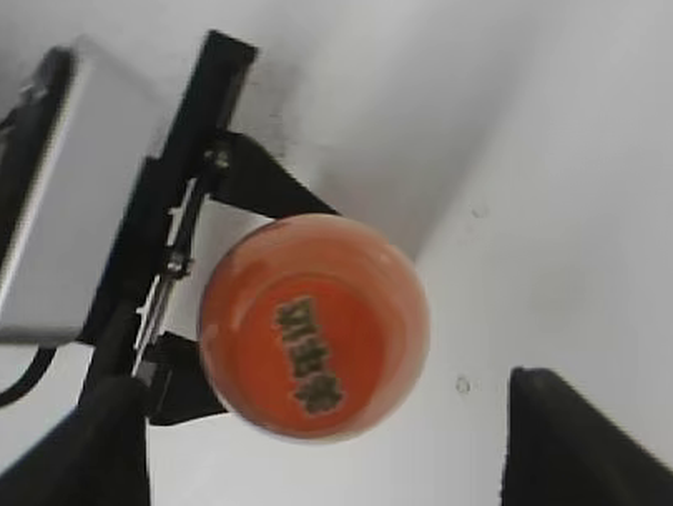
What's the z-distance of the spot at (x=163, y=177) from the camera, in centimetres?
25.4
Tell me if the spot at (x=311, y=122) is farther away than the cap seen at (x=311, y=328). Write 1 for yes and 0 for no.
1
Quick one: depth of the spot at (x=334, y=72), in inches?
15.7
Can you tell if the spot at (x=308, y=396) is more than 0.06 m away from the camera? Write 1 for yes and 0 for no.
1
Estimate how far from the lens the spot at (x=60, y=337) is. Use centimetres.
19.2
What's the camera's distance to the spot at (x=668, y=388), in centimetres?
38.9
